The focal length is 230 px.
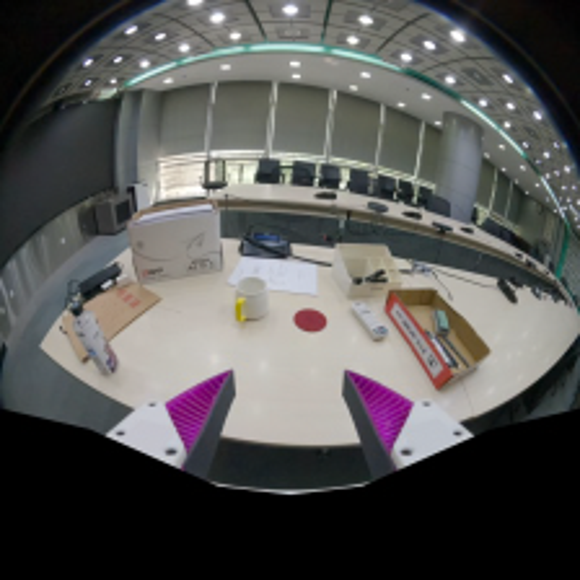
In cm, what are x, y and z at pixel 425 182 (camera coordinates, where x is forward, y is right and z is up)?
(509.2, 385.8, 304.7)

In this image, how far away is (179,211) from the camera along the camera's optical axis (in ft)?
2.15

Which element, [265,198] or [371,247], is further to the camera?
[265,198]

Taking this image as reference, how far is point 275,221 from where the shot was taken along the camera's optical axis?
101.44 inches

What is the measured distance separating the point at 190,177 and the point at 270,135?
2.08m

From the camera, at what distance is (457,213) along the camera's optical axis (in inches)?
131.52

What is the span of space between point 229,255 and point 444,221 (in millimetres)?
2615

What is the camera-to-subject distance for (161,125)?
349.0cm

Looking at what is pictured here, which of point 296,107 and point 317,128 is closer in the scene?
point 296,107

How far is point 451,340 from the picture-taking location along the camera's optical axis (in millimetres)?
566

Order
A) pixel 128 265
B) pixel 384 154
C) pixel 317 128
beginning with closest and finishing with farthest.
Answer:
pixel 128 265 → pixel 317 128 → pixel 384 154

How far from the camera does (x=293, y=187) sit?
2576 mm

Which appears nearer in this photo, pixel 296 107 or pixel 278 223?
pixel 278 223

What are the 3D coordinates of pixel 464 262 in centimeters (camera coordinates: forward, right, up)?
(230.3, 228.3, 34.2)

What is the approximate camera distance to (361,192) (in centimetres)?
483.3

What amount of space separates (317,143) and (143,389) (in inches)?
217.35

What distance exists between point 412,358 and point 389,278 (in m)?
0.33

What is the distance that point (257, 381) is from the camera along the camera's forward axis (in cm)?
43.7

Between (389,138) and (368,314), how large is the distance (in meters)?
5.89

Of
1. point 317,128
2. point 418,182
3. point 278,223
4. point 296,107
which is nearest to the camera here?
point 278,223

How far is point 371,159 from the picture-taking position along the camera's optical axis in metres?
4.73

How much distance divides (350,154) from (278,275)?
5.25m

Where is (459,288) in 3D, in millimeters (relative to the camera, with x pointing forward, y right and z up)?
(866, 811, 0)
